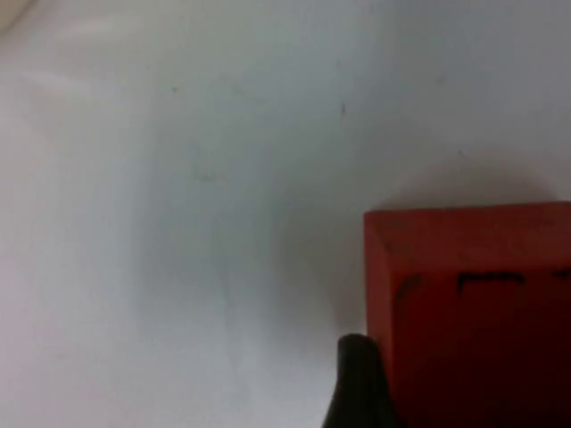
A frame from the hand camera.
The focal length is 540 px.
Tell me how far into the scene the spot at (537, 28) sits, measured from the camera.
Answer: 123 mm from the camera.
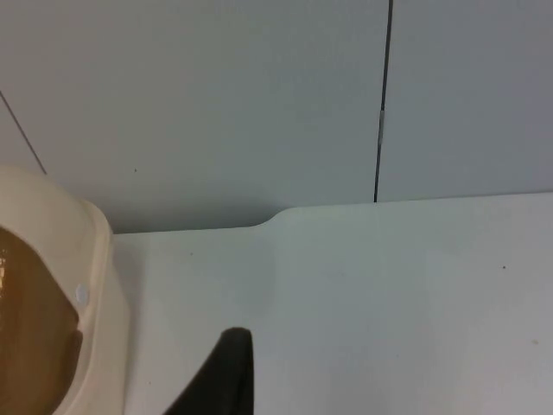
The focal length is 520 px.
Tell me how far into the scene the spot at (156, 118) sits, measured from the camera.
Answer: 559 mm from the camera.
